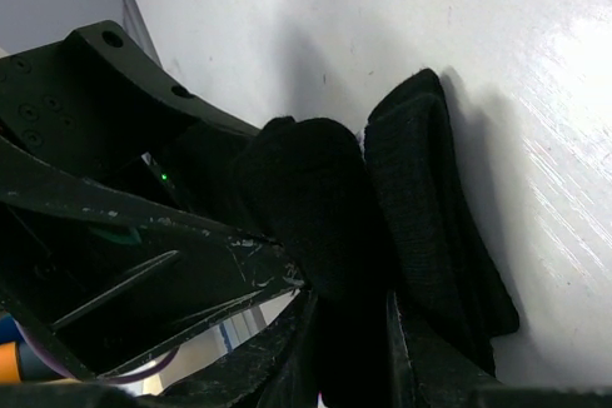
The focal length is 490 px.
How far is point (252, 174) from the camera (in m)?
0.128
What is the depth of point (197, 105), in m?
0.181
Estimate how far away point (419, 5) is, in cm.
11.9
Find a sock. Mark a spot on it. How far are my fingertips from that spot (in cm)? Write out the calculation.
Where the fingertips would meet: pixel (356, 294), depth ≈ 14.9 cm
Sock: pixel (452, 278), depth ≈ 11.4 cm
Forward = object depth - fingertip depth = 11.4 - 14.9 = -3.5 cm
Right of the fingertips ≈ 2.3 cm
Down from the fingertips ≈ -0.8 cm
Distance = sqrt(forward^2 + right^2 + down^2) = sqrt((-3.5)^2 + 2.3^2 + (-0.8)^2) = 4.3 cm
